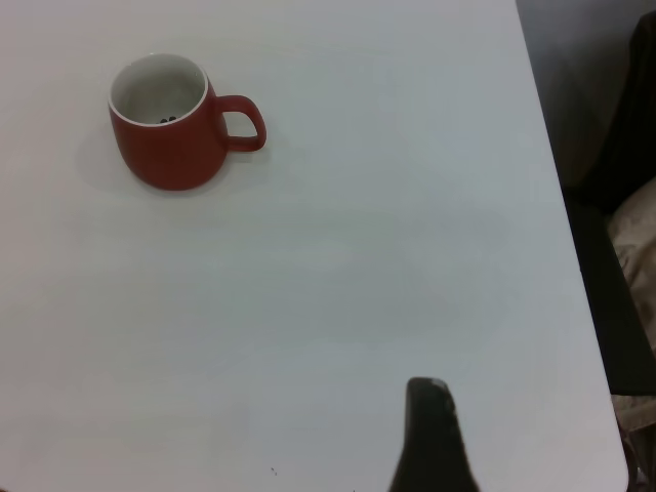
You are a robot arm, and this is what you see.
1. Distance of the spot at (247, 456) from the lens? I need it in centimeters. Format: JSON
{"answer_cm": 45.2}
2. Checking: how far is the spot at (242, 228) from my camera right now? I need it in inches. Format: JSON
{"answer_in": 21.2}
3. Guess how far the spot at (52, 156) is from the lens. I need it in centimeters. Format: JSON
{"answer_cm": 56.8}
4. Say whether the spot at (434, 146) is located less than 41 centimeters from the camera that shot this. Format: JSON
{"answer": false}
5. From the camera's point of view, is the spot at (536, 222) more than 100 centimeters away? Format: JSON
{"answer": false}
